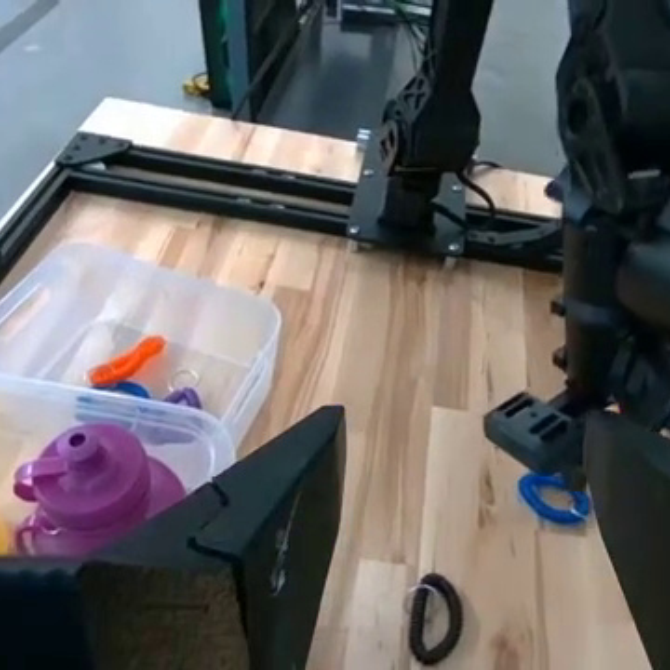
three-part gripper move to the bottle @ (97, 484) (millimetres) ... left: 147, then down: 92, then forward: 126
